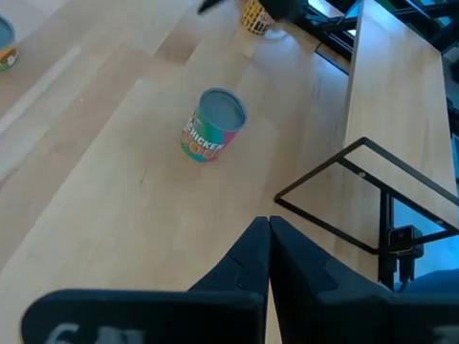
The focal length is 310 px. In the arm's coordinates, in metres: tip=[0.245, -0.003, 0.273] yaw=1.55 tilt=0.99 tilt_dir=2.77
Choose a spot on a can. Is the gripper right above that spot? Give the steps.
Can: pixel (218, 119)
Going straight down, the gripper lands at: (122, 318)
Offset right in the image ≈ 0.057 m
Offset up in the image ≈ 0.218 m
Image right, in the arm's axes = (cos(yaw), sin(yaw)) = (cos(1.55), sin(1.55)) = (0.021, 1.000)
Image up, in the arm's axes = (-sin(yaw), cos(yaw)) = (-1.000, 0.021)
Move = offset right × image right + offset up × image up = 0.057 × (0.021, 1.000) + 0.218 × (-1.000, 0.021) = (-0.217, 0.062) m
Goal = tip + move = (0.245, -0.003) + (-0.217, 0.062) = (0.028, 0.059) m
Length of the move = √((-0.217)² + 0.062²) = 0.226 m
Lined up (within 0.02 m)? 0.226 ≥ 0.02, so no
